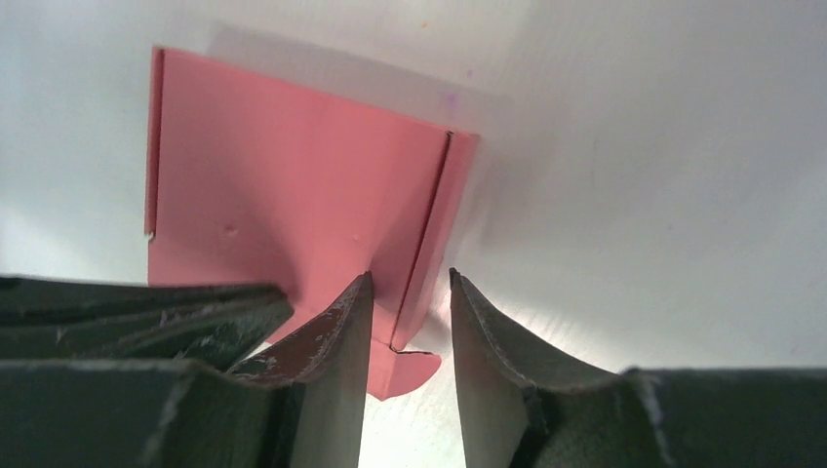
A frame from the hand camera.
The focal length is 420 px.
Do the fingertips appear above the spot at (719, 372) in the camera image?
yes
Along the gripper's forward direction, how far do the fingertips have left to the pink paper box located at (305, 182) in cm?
2.9
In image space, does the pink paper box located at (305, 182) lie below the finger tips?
no
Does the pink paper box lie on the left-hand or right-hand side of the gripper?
left
